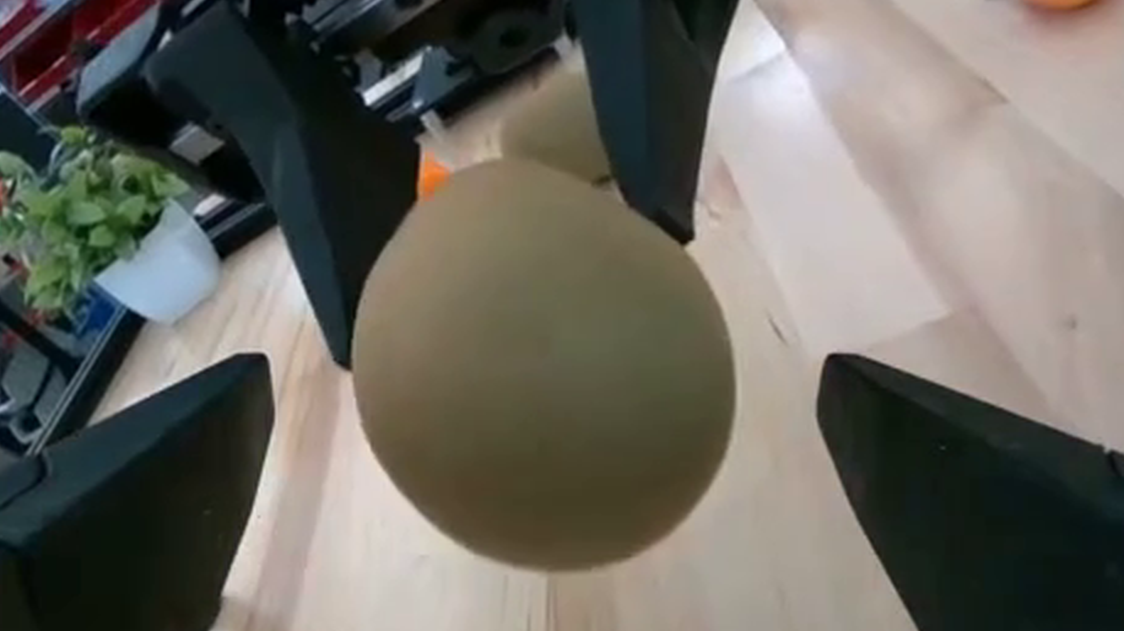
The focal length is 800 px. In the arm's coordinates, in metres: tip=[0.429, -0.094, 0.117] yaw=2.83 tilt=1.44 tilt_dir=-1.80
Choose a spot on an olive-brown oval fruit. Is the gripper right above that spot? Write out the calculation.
Olive-brown oval fruit: pixel (548, 369)
Going straight down, the gripper lands at: (553, 397)
Gap right in the picture: about 0.007 m
Gap up in the picture: about -0.016 m, ignoring height (the point only appears above the landing spot because of the viewpoint)
Picture right, in the arm's axes = (cos(yaw), sin(yaw)) = (cos(2.83), sin(2.83)) = (-0.952, 0.307)
Picture up, in the arm's axes = (-sin(yaw), cos(yaw)) = (-0.307, -0.952)
Move = gap right * picture right + gap up * picture up = 0.007 * (-0.952, 0.307) + (-0.016) * (-0.307, -0.952) = (-0.002, 0.017) m
Goal = tip + move = (0.429, -0.094) + (-0.002, 0.017) = (0.427, -0.077) m
Length of the move = sqrt((-0.002)^2 + 0.017^2) = 0.017 m
Lined up (within 0.02 m)? 0.017 < 0.02, so yes
